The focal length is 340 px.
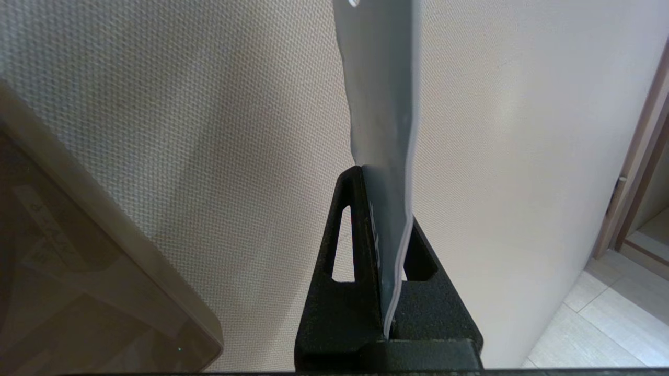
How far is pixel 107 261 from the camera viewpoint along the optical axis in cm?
11.0

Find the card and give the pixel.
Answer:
(381, 105)

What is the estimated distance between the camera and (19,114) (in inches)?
3.50

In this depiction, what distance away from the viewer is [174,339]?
0.132 meters

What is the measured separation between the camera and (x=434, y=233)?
283 millimetres

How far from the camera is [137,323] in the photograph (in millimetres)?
123

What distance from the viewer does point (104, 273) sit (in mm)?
110
